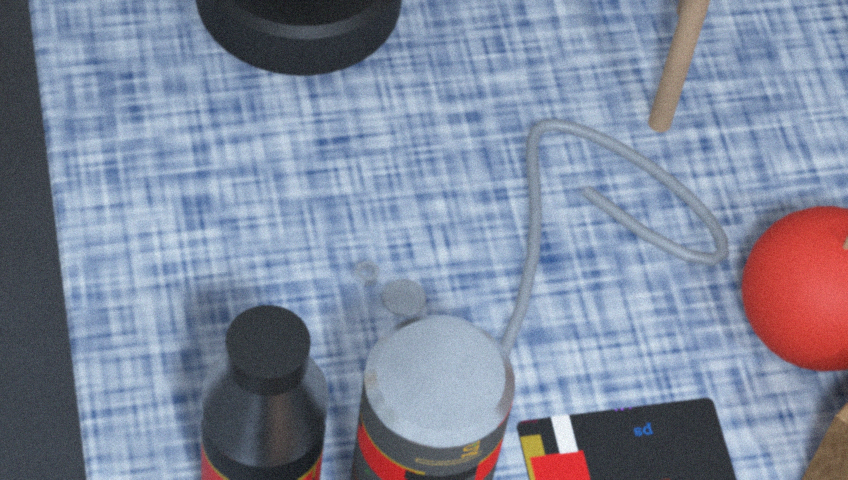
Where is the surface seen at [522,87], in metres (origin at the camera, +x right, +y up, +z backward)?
(0.046, 0.071, -0.971)

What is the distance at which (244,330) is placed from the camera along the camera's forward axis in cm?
73.9

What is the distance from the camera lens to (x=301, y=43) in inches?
36.95

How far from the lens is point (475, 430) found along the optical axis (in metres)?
0.719

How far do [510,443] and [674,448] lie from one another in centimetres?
6.9

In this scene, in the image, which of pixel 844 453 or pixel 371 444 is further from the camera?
pixel 844 453

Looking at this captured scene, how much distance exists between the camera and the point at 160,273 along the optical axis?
898mm

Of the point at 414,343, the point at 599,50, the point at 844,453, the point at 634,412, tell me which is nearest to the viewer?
the point at 414,343

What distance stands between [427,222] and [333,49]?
92 millimetres

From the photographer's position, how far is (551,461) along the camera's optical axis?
86.4cm

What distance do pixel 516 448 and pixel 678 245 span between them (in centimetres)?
12.5

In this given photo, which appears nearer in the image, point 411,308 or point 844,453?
point 844,453

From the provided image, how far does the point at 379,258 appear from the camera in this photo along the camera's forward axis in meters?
0.912

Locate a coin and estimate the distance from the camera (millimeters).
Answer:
[404,298], 900 millimeters

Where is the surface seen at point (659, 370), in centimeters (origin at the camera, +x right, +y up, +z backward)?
(10.1, -5.6, -89.4)

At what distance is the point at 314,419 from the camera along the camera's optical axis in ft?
2.498

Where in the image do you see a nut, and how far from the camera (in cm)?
[368, 267], 90.6 cm

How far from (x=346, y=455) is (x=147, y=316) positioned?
10.6 cm

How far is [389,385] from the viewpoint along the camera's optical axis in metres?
0.724
